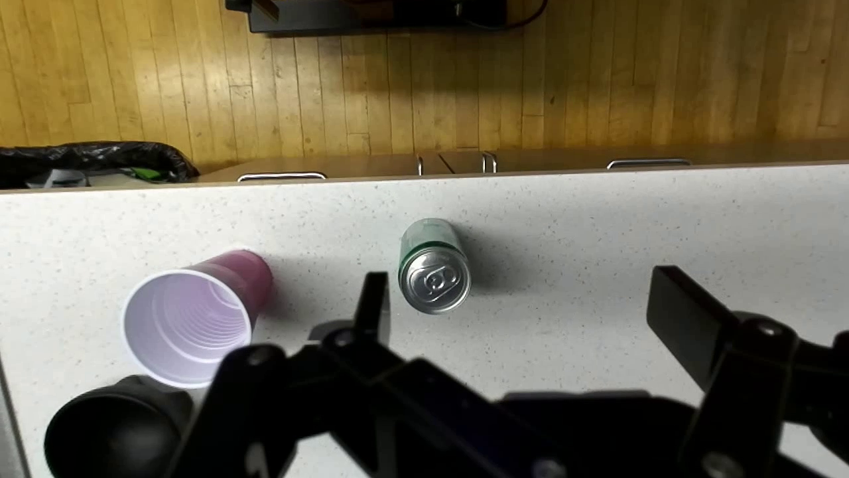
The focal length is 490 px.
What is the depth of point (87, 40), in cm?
121.9
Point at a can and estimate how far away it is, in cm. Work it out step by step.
Pixel: (434, 276)
Edges: (399, 271), (468, 261)
Size in pixels = sqrt((468 - 399)**2 + (271 - 261)**2) = 70 px
Real size ~ 5.2 cm
Distance = focal length * real size / size in pixels = 490 * 5.2 / 70 = 36.4 cm
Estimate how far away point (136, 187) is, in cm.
44.4
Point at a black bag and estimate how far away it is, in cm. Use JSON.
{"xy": [113, 155], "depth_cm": 80.4}
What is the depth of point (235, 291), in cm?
34.6
